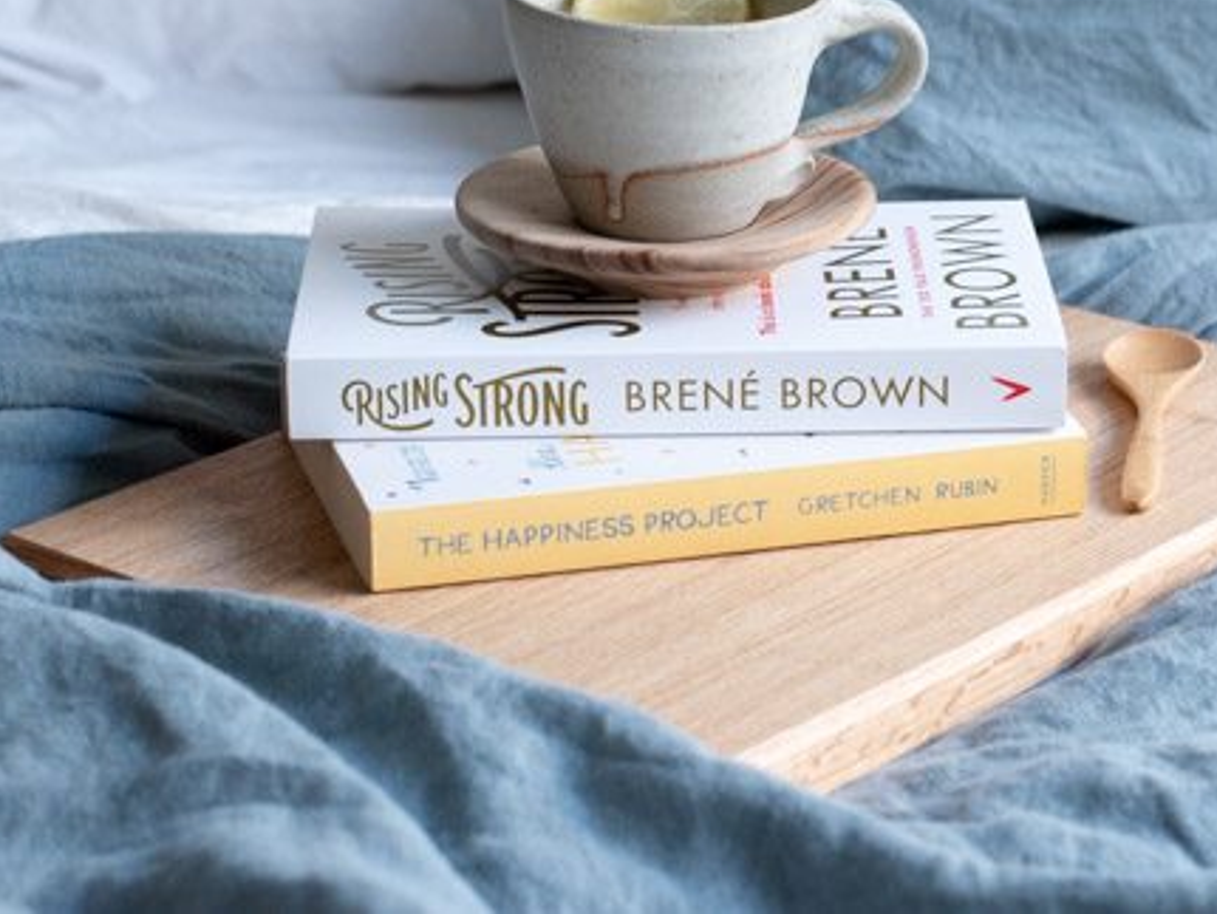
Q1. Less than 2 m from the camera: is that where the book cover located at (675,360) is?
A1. yes

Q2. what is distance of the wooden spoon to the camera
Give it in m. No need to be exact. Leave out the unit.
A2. 1.3

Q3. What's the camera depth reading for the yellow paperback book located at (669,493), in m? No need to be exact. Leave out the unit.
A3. 1.2

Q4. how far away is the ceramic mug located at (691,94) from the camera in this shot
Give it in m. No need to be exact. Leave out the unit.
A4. 1.2

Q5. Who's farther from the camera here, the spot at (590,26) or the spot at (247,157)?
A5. spot at (247,157)

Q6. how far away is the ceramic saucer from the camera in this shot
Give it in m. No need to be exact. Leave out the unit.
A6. 1.2

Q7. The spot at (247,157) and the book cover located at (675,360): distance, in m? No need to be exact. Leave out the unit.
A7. 0.5

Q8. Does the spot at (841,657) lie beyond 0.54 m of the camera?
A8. yes

